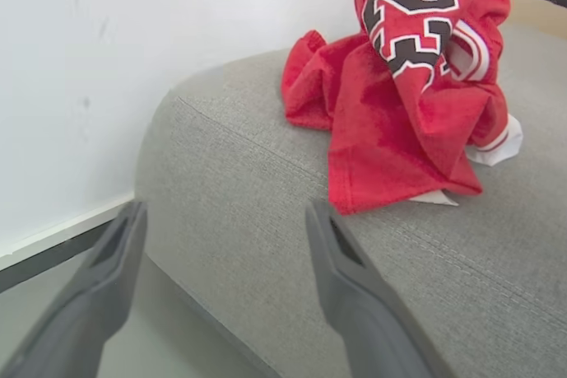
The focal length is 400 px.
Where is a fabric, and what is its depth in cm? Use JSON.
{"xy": [378, 106], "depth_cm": 30.5}
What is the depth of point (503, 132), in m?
0.32
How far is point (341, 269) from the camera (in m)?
0.09
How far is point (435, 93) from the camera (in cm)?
27.5
